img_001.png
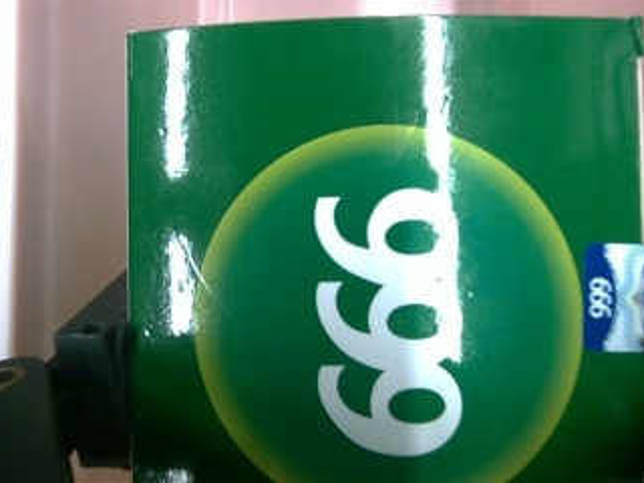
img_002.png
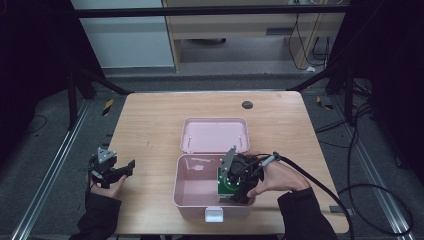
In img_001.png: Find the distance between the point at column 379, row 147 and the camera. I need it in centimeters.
The depth is 6.2 centimeters.

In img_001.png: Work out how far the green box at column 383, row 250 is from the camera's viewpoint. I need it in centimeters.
It's 6.3 centimeters away.

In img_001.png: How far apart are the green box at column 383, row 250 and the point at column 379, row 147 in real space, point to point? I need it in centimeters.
Roughly 1.5 centimeters.

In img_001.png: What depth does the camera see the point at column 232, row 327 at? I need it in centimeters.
Approximately 6.5 centimeters.

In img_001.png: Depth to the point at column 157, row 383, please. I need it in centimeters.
About 6.6 centimeters.

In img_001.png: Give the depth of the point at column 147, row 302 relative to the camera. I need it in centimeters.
It's about 6.5 centimeters away.

